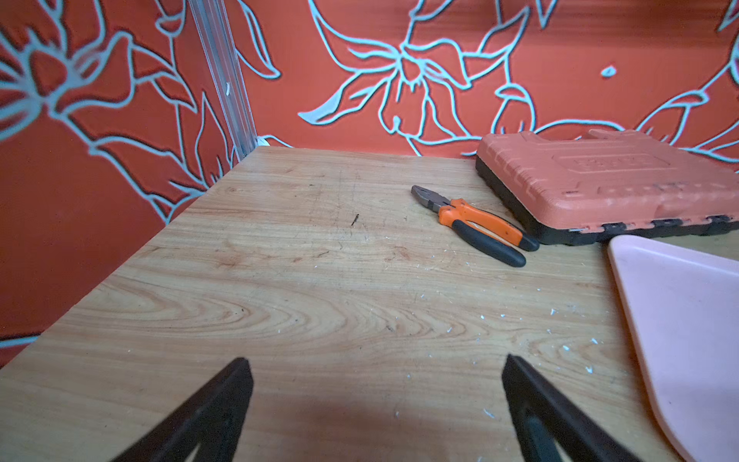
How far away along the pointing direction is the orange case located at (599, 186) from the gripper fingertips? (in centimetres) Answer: 20.8 centimetres
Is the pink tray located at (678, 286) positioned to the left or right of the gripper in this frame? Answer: right
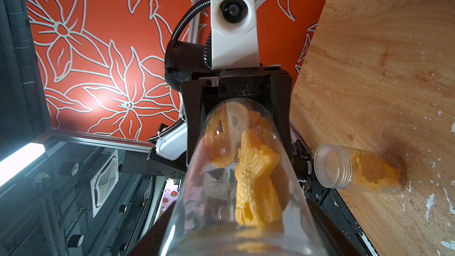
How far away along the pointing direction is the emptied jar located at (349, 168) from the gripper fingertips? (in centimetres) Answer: 13.7 centimetres
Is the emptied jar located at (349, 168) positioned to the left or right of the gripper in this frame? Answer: right
